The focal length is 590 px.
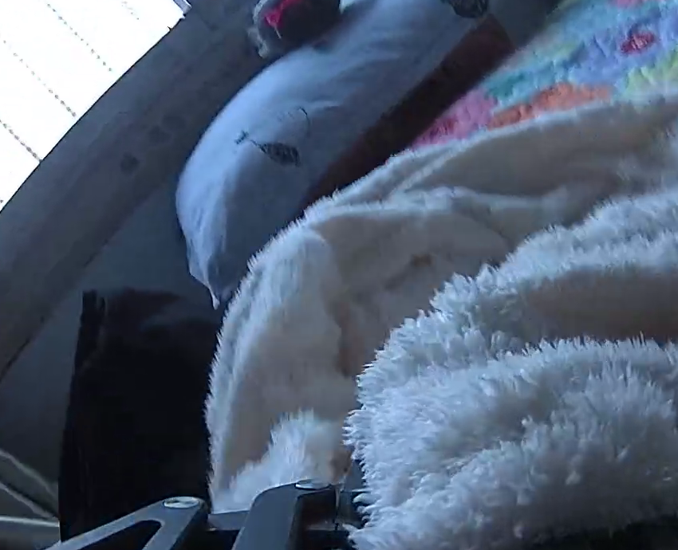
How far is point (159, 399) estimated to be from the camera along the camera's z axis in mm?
503

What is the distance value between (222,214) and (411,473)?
0.69 metres

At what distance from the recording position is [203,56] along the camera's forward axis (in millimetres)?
1030

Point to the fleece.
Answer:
(576, 349)

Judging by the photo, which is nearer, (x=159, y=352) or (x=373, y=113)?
(x=159, y=352)

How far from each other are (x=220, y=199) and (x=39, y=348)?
1.718 ft

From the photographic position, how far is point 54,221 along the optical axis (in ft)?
3.27

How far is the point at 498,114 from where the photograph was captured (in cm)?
65.0

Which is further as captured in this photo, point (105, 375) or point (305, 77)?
point (305, 77)

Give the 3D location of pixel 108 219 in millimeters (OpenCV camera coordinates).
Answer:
(-419, -106, 1023)

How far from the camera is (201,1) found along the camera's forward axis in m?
1.03

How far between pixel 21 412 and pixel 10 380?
64mm

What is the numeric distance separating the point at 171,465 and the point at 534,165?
368 mm

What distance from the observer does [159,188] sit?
1.04m

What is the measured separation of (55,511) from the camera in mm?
893

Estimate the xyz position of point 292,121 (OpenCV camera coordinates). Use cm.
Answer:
(-6.4, -20.2, 76.5)

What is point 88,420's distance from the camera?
49.4 centimetres
